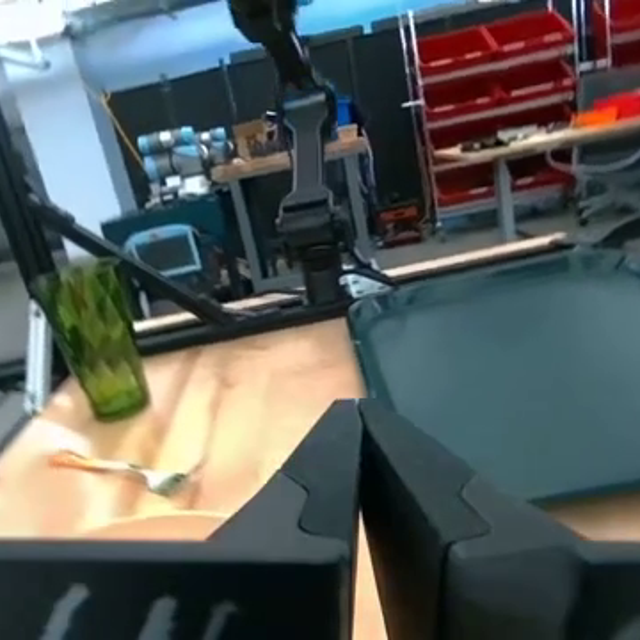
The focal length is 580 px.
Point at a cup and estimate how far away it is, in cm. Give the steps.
Location: (98, 335)
Endpoints: (68, 266), (139, 409)
Apparent span = √((139 − 68)² + (409 − 266)²) = 160 px
Physical span ≈ 15.6 cm
Depth = focal length × physical span ÷ apparent span = 580 × 15.6 ÷ 160 = 56.5 cm
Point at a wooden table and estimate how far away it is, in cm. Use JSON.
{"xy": [207, 418], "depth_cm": 53.4}
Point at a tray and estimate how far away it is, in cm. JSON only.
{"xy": [616, 363], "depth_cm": 46.4}
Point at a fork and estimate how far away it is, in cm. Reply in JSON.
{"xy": [121, 470], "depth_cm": 47.7}
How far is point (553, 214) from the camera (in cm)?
397.6
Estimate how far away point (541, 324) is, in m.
0.56
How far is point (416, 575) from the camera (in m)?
0.07
